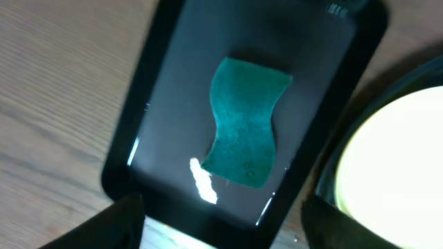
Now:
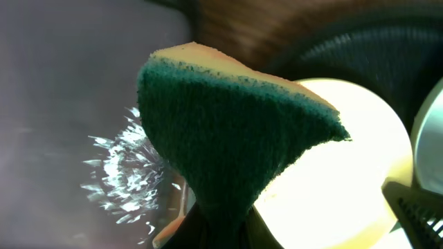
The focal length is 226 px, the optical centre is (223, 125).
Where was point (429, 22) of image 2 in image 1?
out of view
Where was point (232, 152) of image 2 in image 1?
moved
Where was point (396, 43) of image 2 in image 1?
out of view
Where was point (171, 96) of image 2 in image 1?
moved
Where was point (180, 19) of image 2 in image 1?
[344, 19]
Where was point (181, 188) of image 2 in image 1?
hidden
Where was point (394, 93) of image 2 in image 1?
out of view
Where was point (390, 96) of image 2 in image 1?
out of view
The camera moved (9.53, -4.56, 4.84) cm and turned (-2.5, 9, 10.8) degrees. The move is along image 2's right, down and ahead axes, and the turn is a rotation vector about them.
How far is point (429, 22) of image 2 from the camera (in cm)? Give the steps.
Same point in image 1: out of view, so can't triangulate
Estimated depth ≈ 18.3 cm
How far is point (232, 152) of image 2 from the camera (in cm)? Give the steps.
Same point in image 1: it moved, so can't triangulate
Estimated depth ≈ 6.5 cm
